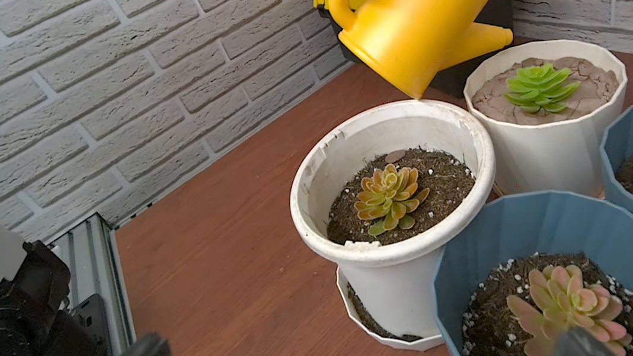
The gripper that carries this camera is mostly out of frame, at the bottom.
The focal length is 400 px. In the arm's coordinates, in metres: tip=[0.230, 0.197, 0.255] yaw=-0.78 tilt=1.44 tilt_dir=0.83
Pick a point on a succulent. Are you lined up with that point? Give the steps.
Succulent: pixel (572, 305)
Going straight down, the gripper lands: below the image
Error right in the image ~ 0.075 m
Error up in the image ~ 0.088 m
Image right, in the arm's axes = (cos(yaw), sin(yaw)) = (cos(-0.78), sin(-0.78)) = (0.711, -0.703)
Image up, in the arm's axes = (-sin(yaw), cos(yaw)) = (0.703, 0.711)
Move = error right * image right + error up * image up = 0.075 * (0.711, -0.703) + 0.088 * (0.703, 0.711) = (0.115, 0.010) m
Target = tip + move = (0.230, 0.197) + (0.115, 0.010) = (0.345, 0.207) m
Length of the move = sqrt(0.115**2 + 0.010**2) = 0.115 m
Lined up (within 0.02 m)? 0.115 >= 0.02, so no
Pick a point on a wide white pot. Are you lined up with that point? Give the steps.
Wide white pot: pixel (390, 273)
Going straight down, the gripper lands: below the image
Error right in the image ~ -0.033 m
Error up in the image ~ 0.132 m
Image right, in the arm's axes = (cos(yaw), sin(yaw)) = (cos(-0.78), sin(-0.78)) = (0.711, -0.703)
Image up, in the arm's axes = (-sin(yaw), cos(yaw)) = (0.703, 0.711)
Move = error right * image right + error up * image up = -0.033 * (0.711, -0.703) + 0.132 * (0.703, 0.711) = (0.069, 0.117) m
Target = tip + move = (0.230, 0.197) + (0.069, 0.117) = (0.299, 0.314) m
Length of the move = sqrt(0.069**2 + 0.117**2) = 0.136 m
Lined up (within 0.02 m)? 0.136 >= 0.02, so no
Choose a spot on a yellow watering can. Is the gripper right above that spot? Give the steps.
Yellow watering can: pixel (413, 31)
Going straight down, the gripper lands: below the image
Error right in the image ~ 0.025 m
Error up in the image ~ 0.257 m
Image right, in the arm's axes = (cos(yaw), sin(yaw)) = (cos(-0.78), sin(-0.78)) = (0.711, -0.703)
Image up, in the arm's axes = (-sin(yaw), cos(yaw)) = (0.703, 0.711)
Move = error right * image right + error up * image up = 0.025 * (0.711, -0.703) + 0.257 * (0.703, 0.711) = (0.198, 0.165) m
Target = tip + move = (0.230, 0.197) + (0.198, 0.165) = (0.428, 0.362) m
Length of the move = sqrt(0.198**2 + 0.165**2) = 0.258 m
Lined up (within 0.02 m)? 0.258 >= 0.02, so no
